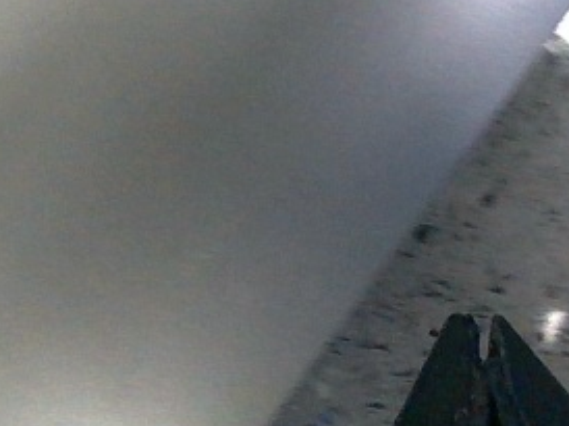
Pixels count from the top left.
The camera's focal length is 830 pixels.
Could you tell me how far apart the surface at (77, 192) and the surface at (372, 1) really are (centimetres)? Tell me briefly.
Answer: 6.7 cm
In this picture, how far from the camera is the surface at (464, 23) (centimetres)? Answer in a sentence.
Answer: I'd estimate 15.9 cm.
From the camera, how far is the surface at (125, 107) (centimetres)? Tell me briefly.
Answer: 16.1 cm.
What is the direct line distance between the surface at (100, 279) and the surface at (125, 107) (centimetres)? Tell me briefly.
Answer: Approximately 3.3 cm.
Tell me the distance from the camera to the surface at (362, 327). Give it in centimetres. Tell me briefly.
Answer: Around 17.3 cm.
